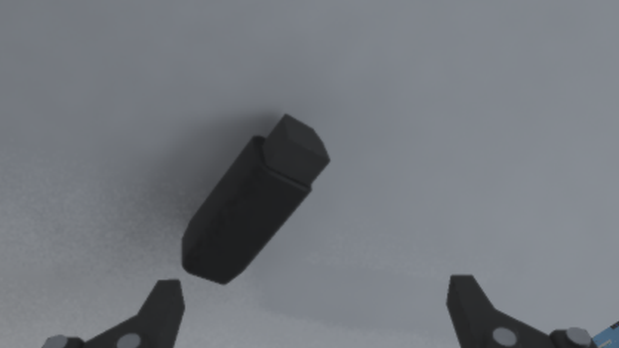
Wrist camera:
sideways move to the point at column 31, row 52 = 6 cm to the left
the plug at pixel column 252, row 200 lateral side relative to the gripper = Left
